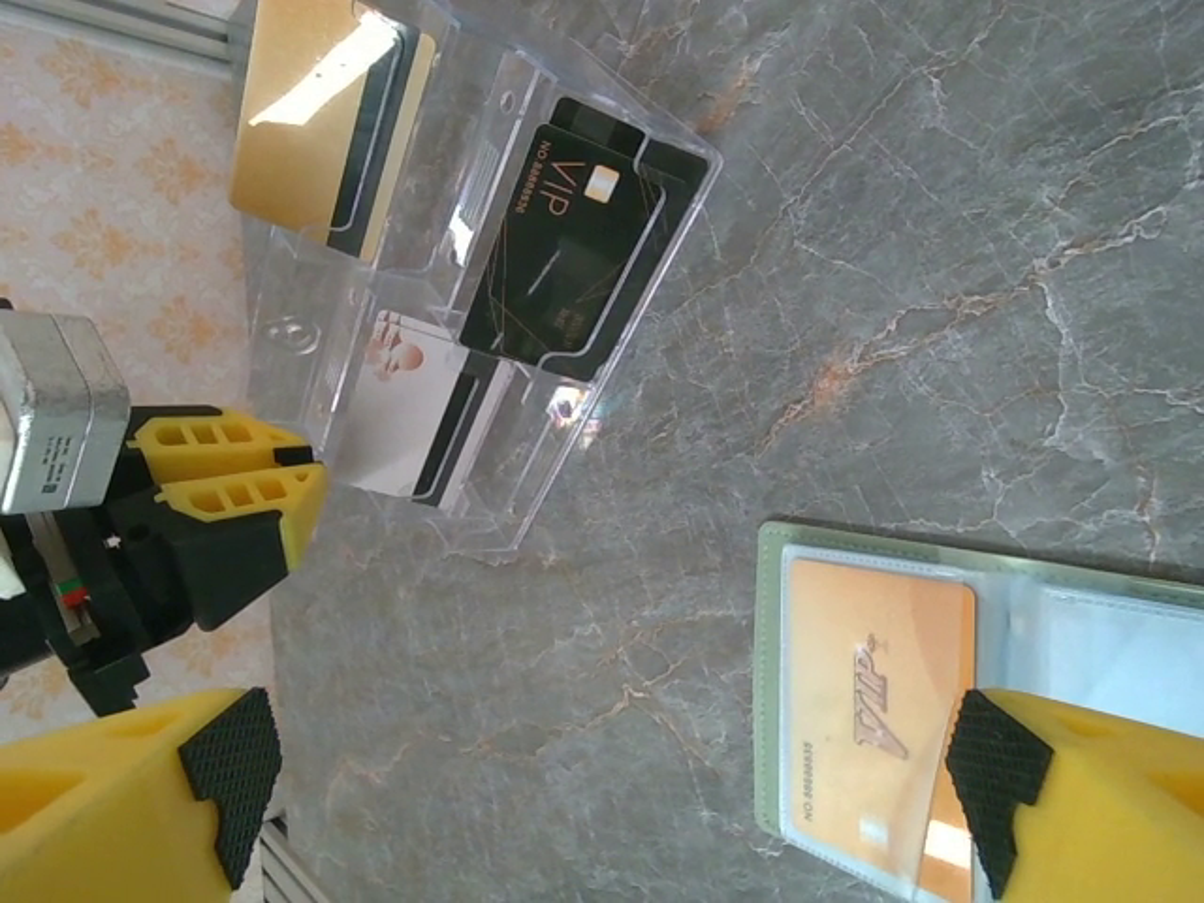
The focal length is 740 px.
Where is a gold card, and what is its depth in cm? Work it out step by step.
Position in the image: (320, 123)
Endpoints: (242, 95), (405, 142)
Apparent span = √((405 − 242)² + (142 − 95)²) = 170 px
Actual span ≈ 5.7 cm
Depth = focal length × actual span ÷ apparent span = 740 × 5.7 ÷ 170 = 24.8 cm
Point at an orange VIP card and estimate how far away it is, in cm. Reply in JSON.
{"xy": [875, 706], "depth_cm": 20.6}
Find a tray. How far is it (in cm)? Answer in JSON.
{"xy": [537, 480], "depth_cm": 32.8}
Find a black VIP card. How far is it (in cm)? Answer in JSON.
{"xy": [574, 245], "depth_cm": 25.3}
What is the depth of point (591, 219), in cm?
24.8
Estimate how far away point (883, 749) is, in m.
0.205
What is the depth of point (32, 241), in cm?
58.2
